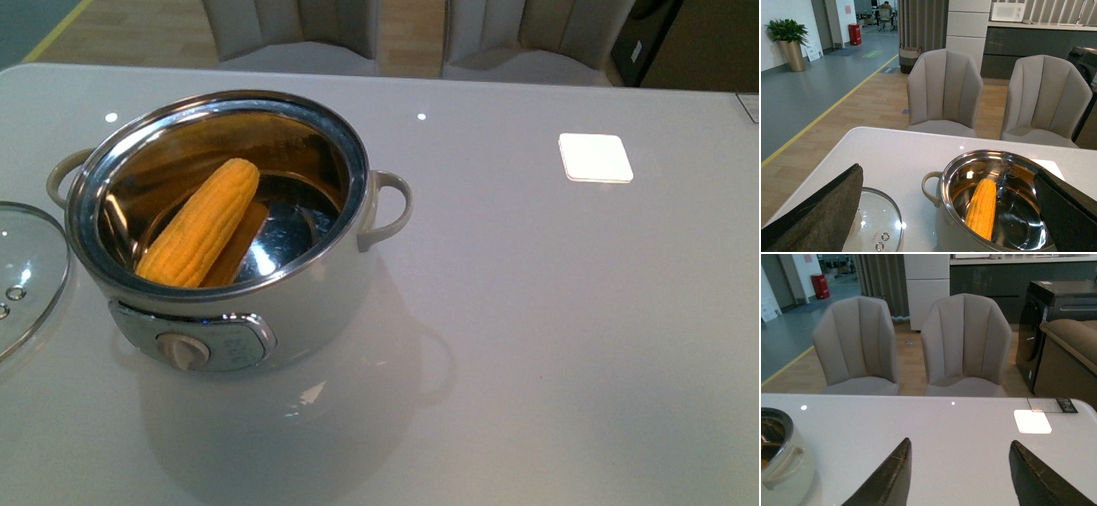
How far ahead, along the approach direction, is the pot near (782, 471) from the gripper fingers? Answer in a sentence. -> The pot near (782, 471) is 17.8 cm ahead.
Lateral offset, tool tip to the pot near (782, 471)? Tell me briefly. -> 26.3 cm left to line up with the pot near (782, 471).
Would you say the end effector should go up or down, in its camera view, to point directly at the pot near (782, 471)? Answer in a sentence. -> Camera frame says down.
